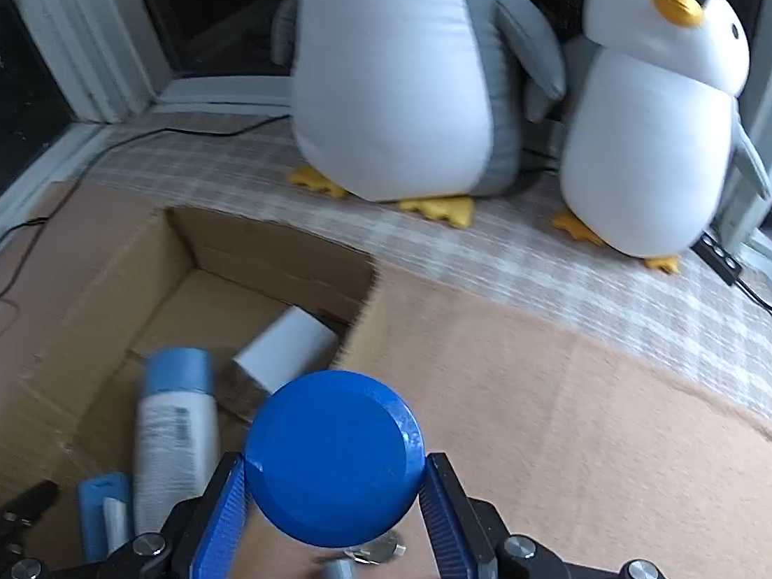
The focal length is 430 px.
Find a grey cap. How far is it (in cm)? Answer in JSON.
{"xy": [340, 568], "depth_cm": 18.5}
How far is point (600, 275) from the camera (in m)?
0.256
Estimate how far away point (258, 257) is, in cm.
26.1
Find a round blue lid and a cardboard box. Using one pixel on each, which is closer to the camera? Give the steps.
Round blue lid: at (332, 448), depth ≈ 11.1 cm
Cardboard box: at (200, 278), depth ≈ 29.9 cm
Comparison: 11.1 < 29.9
Closer to the camera: round blue lid
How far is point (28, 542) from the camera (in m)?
0.219
